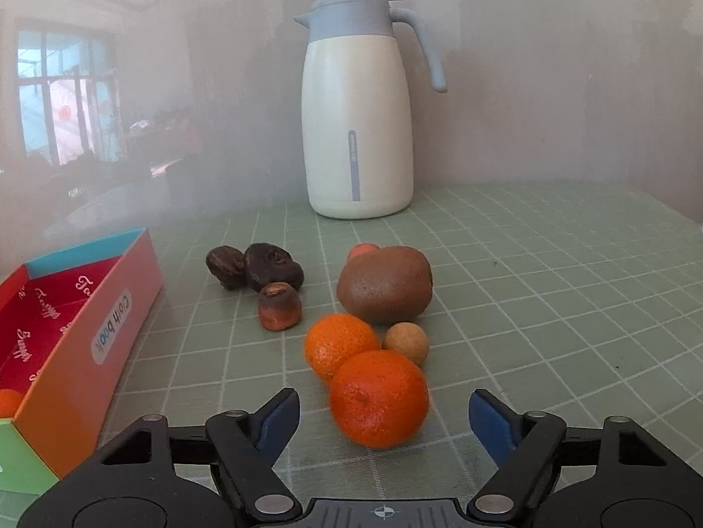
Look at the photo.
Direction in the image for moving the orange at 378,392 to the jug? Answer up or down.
up
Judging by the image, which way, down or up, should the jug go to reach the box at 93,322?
down
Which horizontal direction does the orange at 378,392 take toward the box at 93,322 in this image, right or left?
left
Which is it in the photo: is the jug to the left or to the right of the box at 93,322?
right
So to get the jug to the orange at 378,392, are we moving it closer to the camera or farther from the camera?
closer
